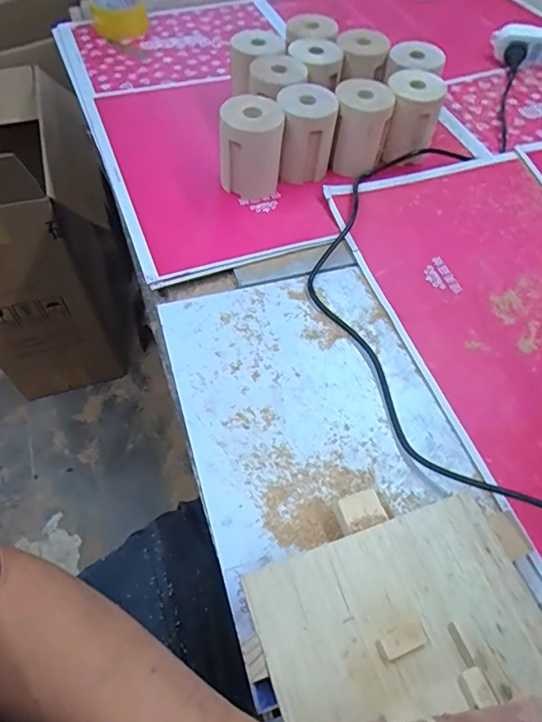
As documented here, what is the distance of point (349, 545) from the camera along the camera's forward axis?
1.294 feet

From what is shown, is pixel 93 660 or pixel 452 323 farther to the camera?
pixel 452 323

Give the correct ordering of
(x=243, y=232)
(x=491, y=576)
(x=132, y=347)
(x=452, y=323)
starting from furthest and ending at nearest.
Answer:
1. (x=132, y=347)
2. (x=243, y=232)
3. (x=452, y=323)
4. (x=491, y=576)

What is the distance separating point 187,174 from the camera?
2.246 ft

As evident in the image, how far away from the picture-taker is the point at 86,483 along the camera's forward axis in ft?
3.875

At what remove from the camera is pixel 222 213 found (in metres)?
0.651

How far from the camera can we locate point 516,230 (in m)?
0.655

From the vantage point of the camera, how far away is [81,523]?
1125 millimetres

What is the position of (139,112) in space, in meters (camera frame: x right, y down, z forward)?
(-0.202, -0.383, 0.749)

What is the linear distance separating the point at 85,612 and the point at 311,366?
0.314 meters

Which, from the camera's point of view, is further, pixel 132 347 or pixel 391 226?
pixel 132 347

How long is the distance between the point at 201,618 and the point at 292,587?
0.132 metres

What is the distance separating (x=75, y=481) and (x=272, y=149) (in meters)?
0.927

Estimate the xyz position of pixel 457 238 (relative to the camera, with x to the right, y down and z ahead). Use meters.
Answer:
(0.245, -0.161, 0.640)

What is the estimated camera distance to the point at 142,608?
1.497ft

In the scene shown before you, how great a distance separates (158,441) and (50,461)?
0.871ft

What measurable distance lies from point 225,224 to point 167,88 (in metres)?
0.327

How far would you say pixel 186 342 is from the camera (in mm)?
535

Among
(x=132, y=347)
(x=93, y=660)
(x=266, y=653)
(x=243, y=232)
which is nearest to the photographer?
(x=93, y=660)

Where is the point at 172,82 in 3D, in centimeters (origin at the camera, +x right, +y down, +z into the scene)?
(-16.2, -45.8, 80.1)

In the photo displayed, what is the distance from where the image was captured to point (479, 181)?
698 mm

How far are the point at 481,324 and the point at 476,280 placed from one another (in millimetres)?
66

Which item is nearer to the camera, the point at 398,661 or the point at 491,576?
the point at 398,661
